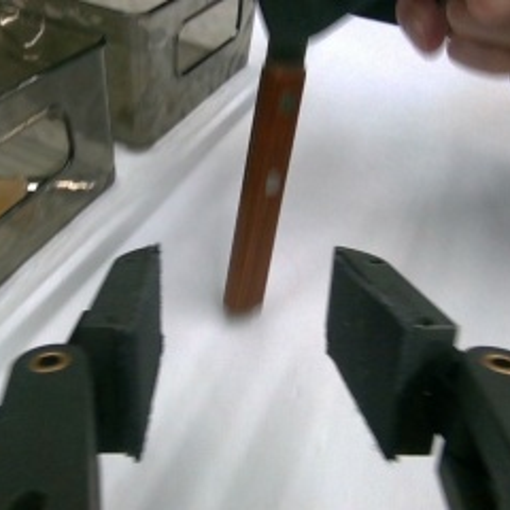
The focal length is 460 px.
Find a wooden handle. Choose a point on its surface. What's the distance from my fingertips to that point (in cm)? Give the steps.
Where the fingertips would meet: at (245, 285), depth ≈ 11.4 cm
Wooden handle: at (283, 79), depth ≈ 13.4 cm
Ahead = object depth - fingertip depth = 13.4 - 11.4 = 2.0 cm
Right of the fingertips ≈ 1.3 cm
Down from the fingertips ≈ -5.9 cm
Distance = sqrt(ahead^2 + right^2 + down^2) = sqrt(2.0^2 + 1.3^2 + (-5.9)^2) = 6.4 cm
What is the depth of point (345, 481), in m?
0.156
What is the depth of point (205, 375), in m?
0.179
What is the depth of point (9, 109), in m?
0.163
